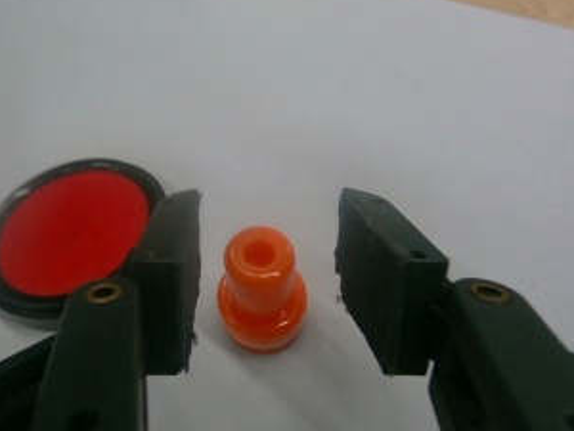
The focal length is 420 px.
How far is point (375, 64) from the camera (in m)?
0.213
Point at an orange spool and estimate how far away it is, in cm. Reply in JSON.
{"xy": [263, 290], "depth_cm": 10.7}
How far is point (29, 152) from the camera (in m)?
0.198
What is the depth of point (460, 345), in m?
0.061
